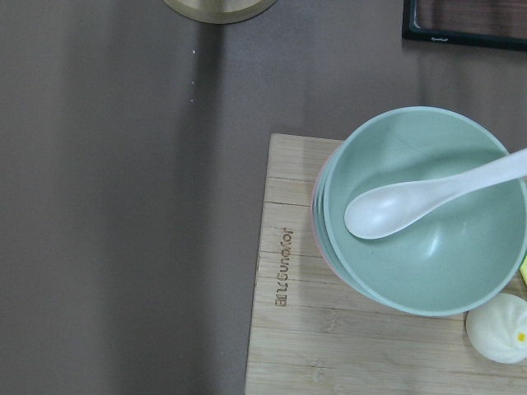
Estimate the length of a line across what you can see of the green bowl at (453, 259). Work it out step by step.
Actual span ≈ 13.3 cm
Edge pixels: (424, 107), (424, 314)
Span in pixels = 314 − 107 = 207 px
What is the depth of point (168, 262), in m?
0.347
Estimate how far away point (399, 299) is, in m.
0.249
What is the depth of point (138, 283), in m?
0.345
